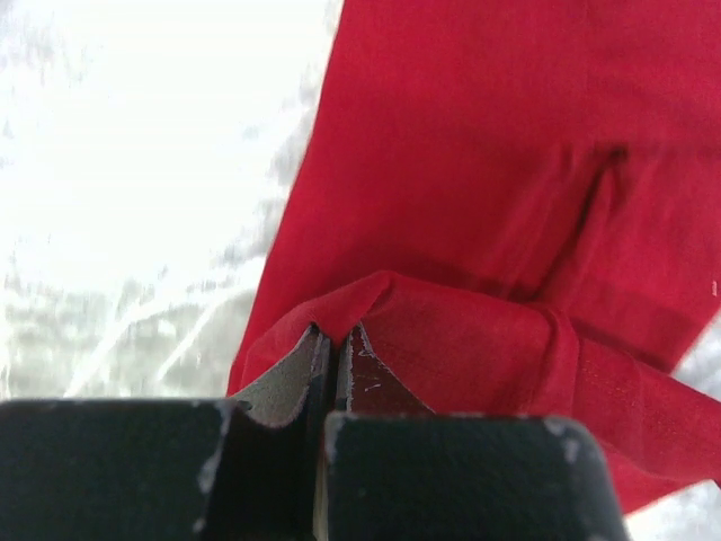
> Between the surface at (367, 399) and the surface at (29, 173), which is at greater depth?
the surface at (29, 173)
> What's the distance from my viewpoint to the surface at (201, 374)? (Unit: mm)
231 millimeters
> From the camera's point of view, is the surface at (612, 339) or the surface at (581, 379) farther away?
the surface at (612, 339)
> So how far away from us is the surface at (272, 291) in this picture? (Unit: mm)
213 millimeters
